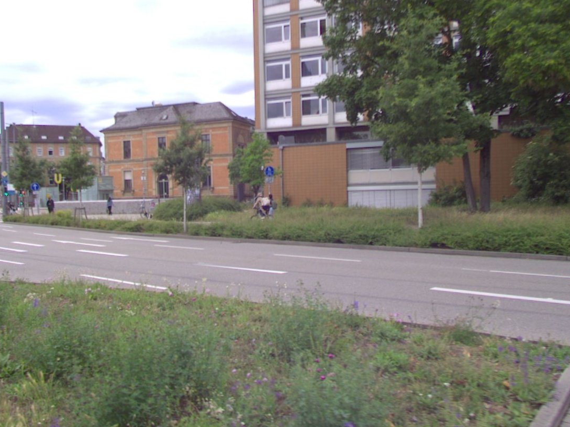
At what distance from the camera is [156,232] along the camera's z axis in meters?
24.8

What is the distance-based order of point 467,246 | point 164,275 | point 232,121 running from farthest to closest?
point 232,121 > point 467,246 > point 164,275

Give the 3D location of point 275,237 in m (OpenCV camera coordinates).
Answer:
(-0.39, 0.85, 19.32)

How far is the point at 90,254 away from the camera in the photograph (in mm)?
16580

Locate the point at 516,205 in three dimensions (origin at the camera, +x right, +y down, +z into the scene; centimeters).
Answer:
(1137, -38, 2725)

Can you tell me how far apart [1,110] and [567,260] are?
158ft

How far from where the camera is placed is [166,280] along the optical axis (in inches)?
421

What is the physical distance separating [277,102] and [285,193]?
1592 cm

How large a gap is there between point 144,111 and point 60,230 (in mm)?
43838

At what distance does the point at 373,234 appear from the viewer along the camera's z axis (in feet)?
55.5

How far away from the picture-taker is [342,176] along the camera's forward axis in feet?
121

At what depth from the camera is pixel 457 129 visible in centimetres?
1579

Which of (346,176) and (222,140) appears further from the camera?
(222,140)

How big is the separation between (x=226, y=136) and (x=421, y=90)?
2056 inches

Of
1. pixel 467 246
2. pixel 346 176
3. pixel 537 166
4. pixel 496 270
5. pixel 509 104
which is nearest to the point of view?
pixel 496 270

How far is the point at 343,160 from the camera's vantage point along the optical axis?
121 feet

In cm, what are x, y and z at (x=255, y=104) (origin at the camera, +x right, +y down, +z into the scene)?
(-305, -1055, 5179)

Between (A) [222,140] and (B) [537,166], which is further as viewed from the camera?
(A) [222,140]

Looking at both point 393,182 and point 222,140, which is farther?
point 222,140

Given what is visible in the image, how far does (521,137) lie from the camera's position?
32594 millimetres

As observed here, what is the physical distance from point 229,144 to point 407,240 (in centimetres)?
5137

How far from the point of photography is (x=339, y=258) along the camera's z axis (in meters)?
14.7

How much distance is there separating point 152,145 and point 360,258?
57914mm
